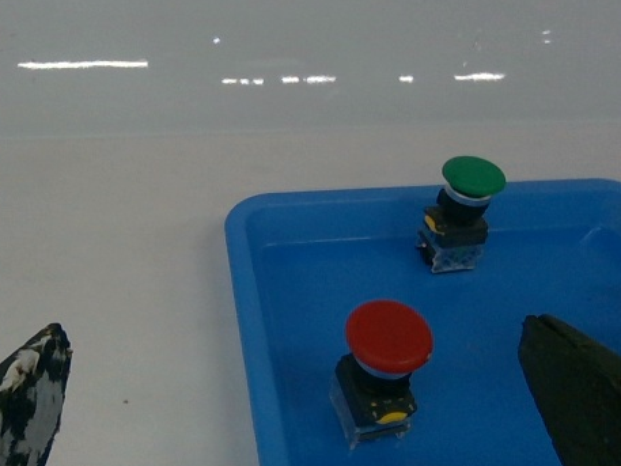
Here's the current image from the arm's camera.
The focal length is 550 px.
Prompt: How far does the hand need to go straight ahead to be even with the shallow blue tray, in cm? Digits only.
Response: 25.9

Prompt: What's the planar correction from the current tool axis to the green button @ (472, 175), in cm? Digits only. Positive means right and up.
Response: [+13.0, -7.9]

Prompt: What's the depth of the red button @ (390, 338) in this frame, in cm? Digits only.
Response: 23.8

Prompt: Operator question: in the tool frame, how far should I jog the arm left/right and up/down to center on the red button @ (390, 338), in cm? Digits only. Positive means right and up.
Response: [+5.2, -9.6]

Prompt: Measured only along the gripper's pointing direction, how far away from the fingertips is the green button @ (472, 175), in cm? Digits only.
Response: 23.0

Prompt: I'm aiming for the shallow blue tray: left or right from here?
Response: right

